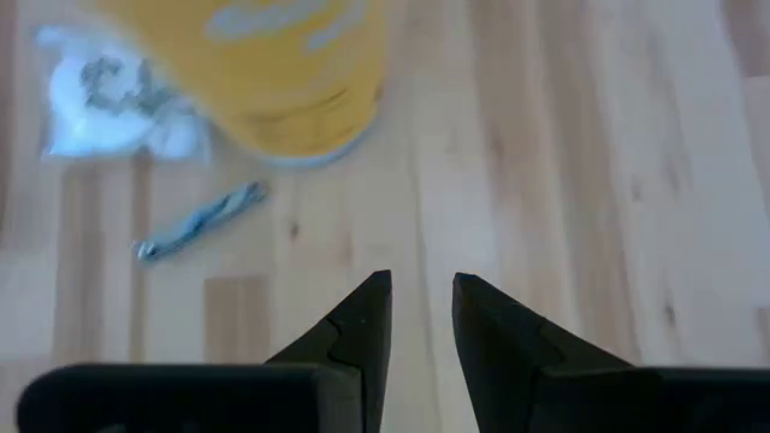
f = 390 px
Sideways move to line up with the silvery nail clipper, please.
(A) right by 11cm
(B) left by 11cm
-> B
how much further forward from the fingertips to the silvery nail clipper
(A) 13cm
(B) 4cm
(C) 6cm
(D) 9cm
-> A
